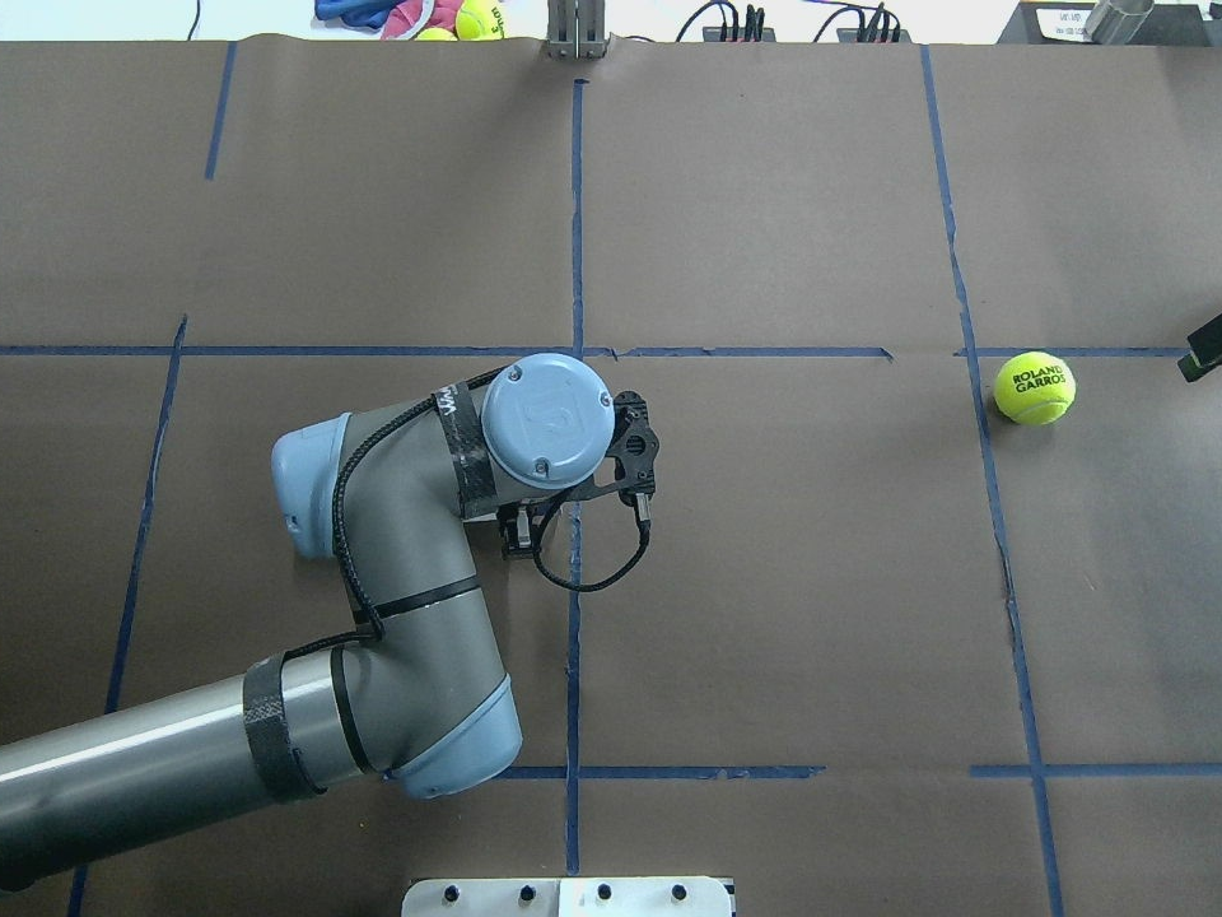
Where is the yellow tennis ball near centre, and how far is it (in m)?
(1030, 387), 0.823 m
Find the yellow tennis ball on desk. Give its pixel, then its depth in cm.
(474, 19), 111.6 cm
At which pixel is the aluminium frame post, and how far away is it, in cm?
(577, 28), 99.2 cm
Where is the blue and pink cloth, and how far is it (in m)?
(396, 17), 1.166 m
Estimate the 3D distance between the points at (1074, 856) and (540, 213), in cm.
77.8
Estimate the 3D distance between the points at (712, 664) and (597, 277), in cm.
40.9
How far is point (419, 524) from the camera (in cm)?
49.8
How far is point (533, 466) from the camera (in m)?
0.495
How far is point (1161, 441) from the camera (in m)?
0.863
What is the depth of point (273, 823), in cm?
73.8
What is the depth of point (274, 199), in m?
0.956
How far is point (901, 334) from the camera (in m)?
0.906
